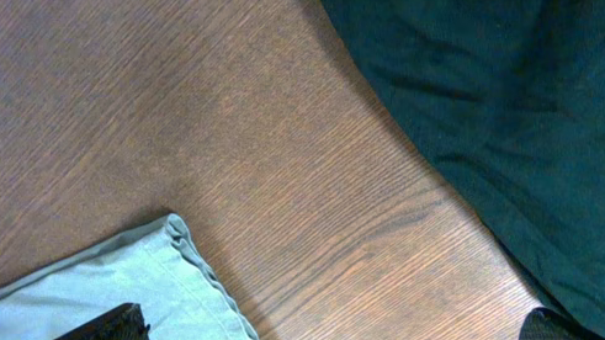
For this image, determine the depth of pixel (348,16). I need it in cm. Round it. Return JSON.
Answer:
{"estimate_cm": 24}
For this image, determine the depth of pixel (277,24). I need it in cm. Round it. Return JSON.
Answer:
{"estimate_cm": 26}
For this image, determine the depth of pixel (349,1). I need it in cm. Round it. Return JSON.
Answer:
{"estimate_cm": 24}
